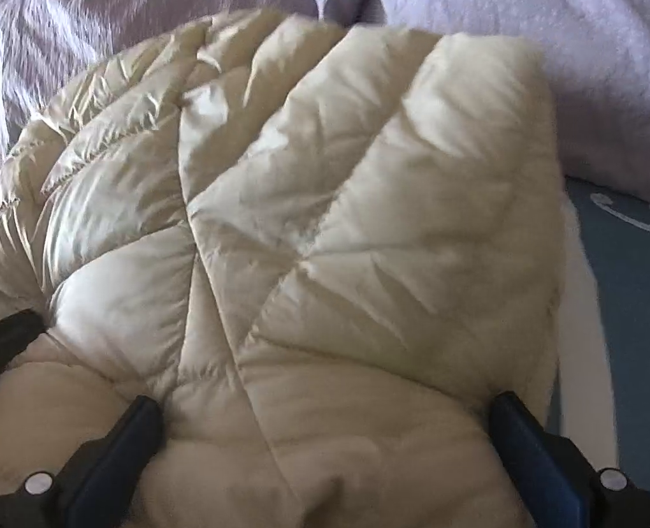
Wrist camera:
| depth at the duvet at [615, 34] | 15.0 cm. |
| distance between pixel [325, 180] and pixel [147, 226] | 6.2 cm. |
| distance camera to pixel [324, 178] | 10.8 cm. |
